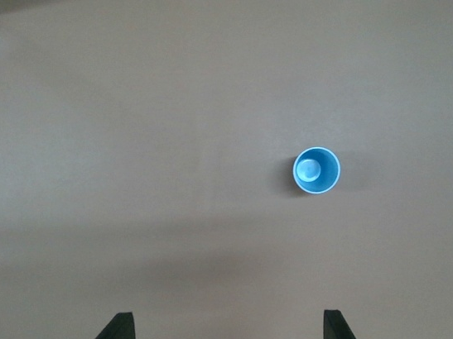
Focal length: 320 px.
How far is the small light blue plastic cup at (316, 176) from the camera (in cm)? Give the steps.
Physical size ≈ 8.5 cm
Edges: (316, 147), (316, 193)
Size in pixels = 193 - 147 = 46 px
Depth = focal length × physical size / size in pixels = 320 × 8.5 / 46 = 59.1 cm
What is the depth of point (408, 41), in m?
0.608
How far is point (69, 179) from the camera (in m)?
0.678
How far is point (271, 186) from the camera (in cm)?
65.6
